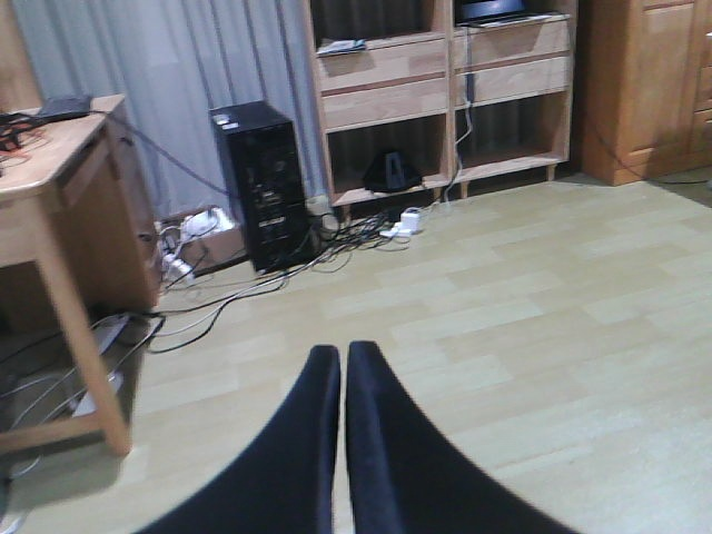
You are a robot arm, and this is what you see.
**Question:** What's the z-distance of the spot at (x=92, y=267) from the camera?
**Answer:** 201 cm.

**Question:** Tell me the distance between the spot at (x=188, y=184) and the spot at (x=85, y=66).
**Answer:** 69 cm.

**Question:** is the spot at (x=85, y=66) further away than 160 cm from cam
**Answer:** Yes.

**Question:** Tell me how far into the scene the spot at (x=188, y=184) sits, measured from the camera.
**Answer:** 277 cm.

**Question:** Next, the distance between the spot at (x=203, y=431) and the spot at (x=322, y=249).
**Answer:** 89 cm.

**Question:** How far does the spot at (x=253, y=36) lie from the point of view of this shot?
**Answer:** 237 cm.

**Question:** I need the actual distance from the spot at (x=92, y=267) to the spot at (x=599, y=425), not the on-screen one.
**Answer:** 170 cm.

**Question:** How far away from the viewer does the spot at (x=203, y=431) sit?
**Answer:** 148 cm.

